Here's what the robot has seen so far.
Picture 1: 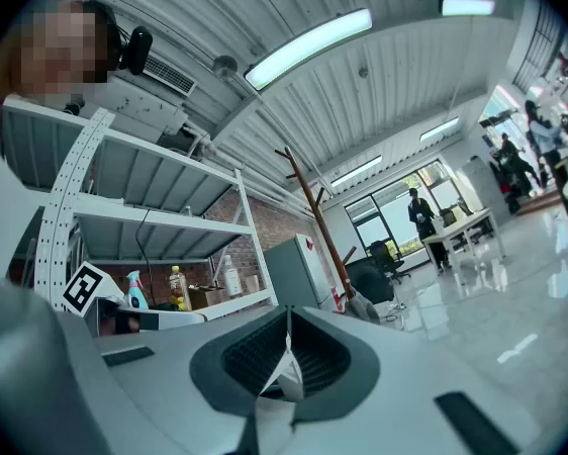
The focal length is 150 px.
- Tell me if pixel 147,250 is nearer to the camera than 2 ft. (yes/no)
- no
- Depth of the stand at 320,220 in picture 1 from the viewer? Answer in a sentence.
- The camera sees the stand at 320,220 in picture 1 at a depth of 2.1 ft.
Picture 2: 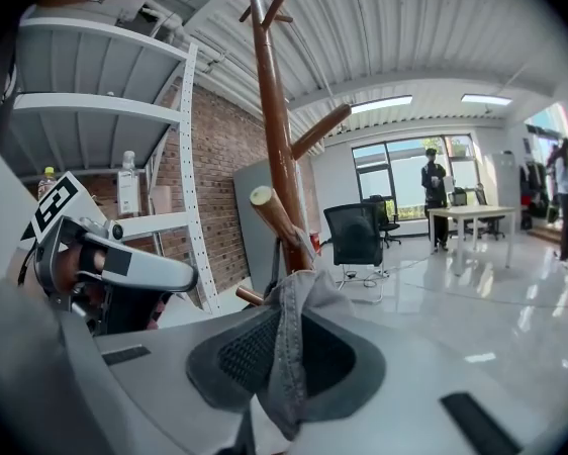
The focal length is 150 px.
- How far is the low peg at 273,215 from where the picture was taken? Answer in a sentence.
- From the viewpoint of this photo, the low peg at 273,215 is 0.4 ft away.
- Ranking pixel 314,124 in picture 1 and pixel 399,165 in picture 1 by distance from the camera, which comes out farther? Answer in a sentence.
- Checking pixel 314,124 in picture 1 against pixel 399,165 in picture 1, the farther from the camera turns out to be pixel 399,165 in picture 1.
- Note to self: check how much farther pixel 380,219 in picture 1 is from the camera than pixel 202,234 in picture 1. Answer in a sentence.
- From the viewpoint, pixel 380,219 in picture 1 is farther than pixel 202,234 in picture 1 by approximately 10.5 ft.
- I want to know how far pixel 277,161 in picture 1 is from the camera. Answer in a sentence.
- From where the picture was taken, pixel 277,161 in picture 1 is about 8.6 ft away.
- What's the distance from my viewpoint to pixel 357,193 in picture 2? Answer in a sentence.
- The estimated depth of pixel 357,193 in picture 2 from the camera is 12.3 ft.
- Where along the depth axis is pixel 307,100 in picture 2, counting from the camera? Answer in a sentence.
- Along the camera's viewing axis, pixel 307,100 in picture 2 is 7.0 ft out.
